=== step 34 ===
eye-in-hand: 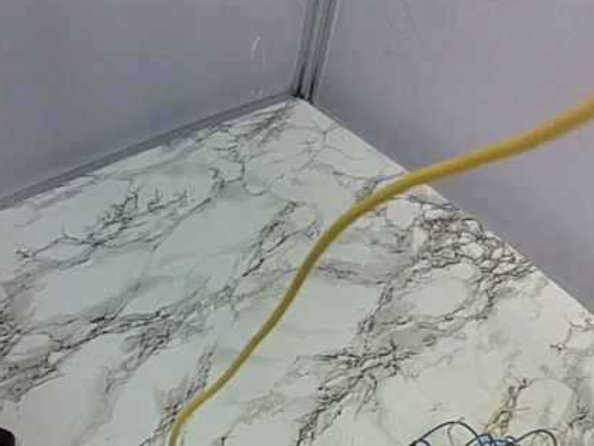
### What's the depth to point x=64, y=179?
Its depth is about 50.7cm.

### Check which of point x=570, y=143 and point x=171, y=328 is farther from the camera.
Point x=570, y=143, I'd say.

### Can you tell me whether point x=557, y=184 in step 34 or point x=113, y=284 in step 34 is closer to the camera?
Point x=113, y=284 in step 34 is nearer.

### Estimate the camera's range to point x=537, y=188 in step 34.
Maybe 55.2cm.

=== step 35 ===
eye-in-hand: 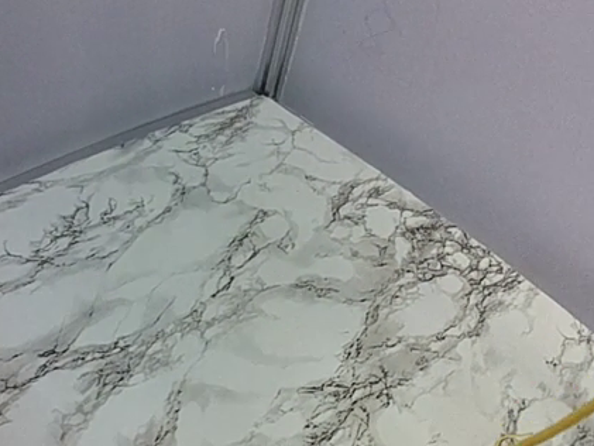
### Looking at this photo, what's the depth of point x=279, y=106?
64.6cm.

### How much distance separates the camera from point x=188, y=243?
Roughly 42.9cm from the viewpoint.

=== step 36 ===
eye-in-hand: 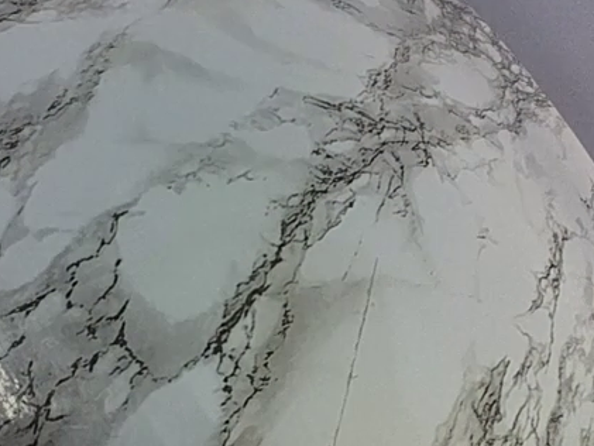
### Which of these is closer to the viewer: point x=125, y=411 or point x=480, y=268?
point x=125, y=411

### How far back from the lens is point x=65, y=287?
Its depth is about 12.5cm.

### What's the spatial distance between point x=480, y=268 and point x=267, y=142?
Straight line: 12.2cm.

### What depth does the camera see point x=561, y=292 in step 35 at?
Around 53.1cm.

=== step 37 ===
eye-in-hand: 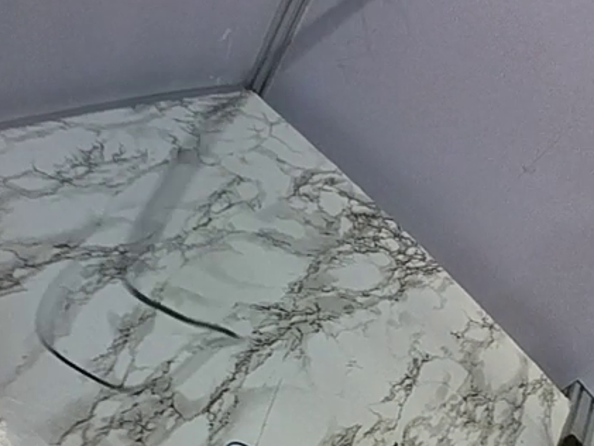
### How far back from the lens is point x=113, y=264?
I'd estimate 42.5cm.

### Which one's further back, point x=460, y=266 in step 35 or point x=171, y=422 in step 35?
Point x=460, y=266 in step 35 is the farther one.

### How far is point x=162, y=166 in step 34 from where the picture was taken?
55.2cm.

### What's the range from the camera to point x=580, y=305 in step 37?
Roughly 58.7cm from the viewpoint.

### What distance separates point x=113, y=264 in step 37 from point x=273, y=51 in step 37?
It's about 50.5cm.

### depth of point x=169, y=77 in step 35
That's 55.6cm.

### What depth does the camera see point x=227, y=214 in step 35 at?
46.8cm.

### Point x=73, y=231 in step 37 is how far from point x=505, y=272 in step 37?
About 57.2cm, straight-line.

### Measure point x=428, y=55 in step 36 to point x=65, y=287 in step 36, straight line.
About 27.1cm.

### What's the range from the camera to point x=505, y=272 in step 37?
That's 65.0cm.

